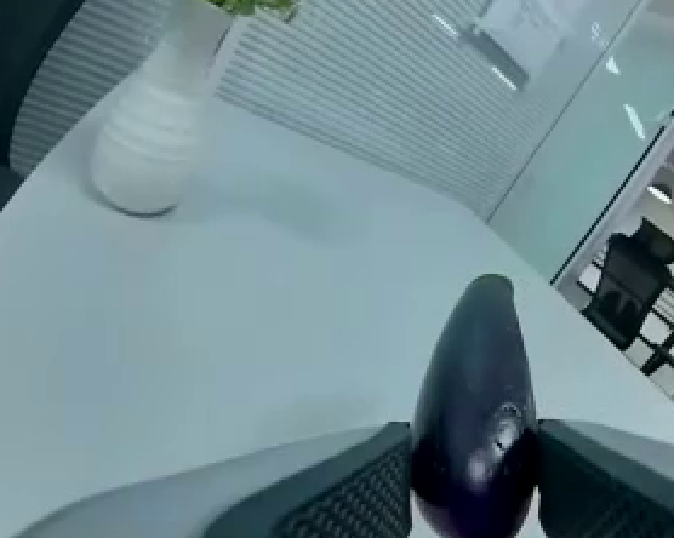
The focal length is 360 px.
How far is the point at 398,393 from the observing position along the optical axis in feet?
1.062

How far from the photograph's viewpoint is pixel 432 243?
70.1cm

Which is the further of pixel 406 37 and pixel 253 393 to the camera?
pixel 406 37

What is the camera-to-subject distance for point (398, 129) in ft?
3.395

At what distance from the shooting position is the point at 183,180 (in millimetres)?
384

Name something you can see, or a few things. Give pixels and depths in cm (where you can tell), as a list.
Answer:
- table (76, 335)
- eggplant (473, 413): 9.8 cm

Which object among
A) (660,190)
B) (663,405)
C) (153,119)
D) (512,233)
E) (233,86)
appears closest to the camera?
(153,119)

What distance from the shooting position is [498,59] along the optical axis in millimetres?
959

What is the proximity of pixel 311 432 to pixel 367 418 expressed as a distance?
51 mm

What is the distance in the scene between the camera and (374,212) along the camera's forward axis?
70.3 cm

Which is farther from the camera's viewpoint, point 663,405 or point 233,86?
point 233,86

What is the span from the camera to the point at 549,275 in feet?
6.103

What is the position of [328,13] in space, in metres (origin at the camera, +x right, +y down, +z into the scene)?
(-0.060, -0.601, 0.793)

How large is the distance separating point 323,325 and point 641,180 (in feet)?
7.011

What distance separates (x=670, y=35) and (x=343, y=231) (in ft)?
6.284

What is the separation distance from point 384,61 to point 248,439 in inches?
37.28

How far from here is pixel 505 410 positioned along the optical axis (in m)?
0.096

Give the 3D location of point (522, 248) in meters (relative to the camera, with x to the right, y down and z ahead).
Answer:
(0.887, -0.096, 1.620)
